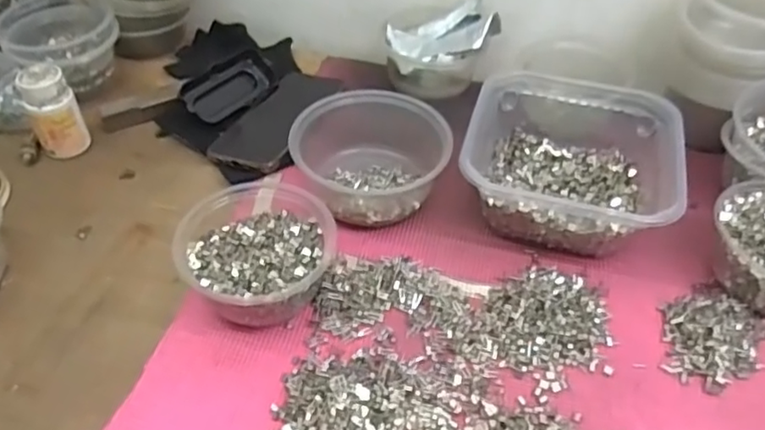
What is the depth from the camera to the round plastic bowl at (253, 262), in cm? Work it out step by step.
Opposite edges: (171, 253), (335, 253)
True span parallel to the image plane ≈ 12.7 cm
Apparent span = 335 - 171 = 164 px
Focal length ≈ 630 px
Distance = focal length × true span / apparent span = 630 × 12.7 / 164 = 48.8 cm
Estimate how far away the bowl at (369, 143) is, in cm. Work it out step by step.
Opposite edges: (288, 145), (453, 145)
True span parallel to the image plane ≈ 14.7 cm
Apparent span = 453 - 288 = 165 px
Distance = focal length × true span / apparent span = 630 × 14.7 / 165 = 56.1 cm
